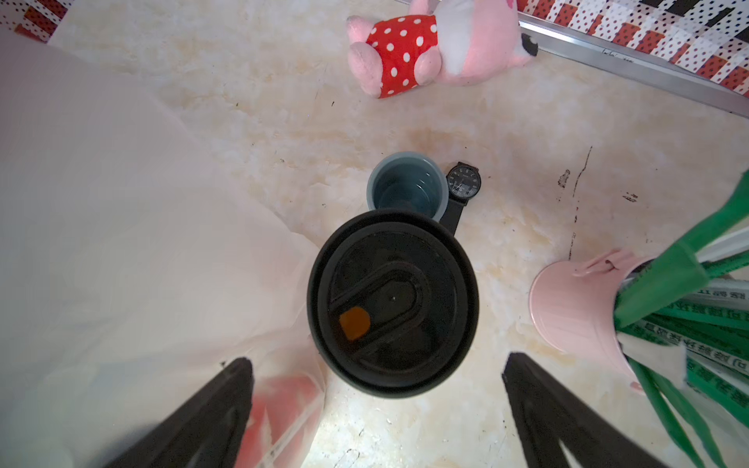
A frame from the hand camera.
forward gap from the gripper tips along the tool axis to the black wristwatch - 0.24 m.
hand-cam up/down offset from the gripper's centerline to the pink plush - Up 0.12 m.
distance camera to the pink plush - 0.27 m.
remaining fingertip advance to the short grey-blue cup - 0.22 m.
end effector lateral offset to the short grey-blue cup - Right 0.03 m.
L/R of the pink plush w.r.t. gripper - Right.
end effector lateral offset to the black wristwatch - Right 0.10 m.
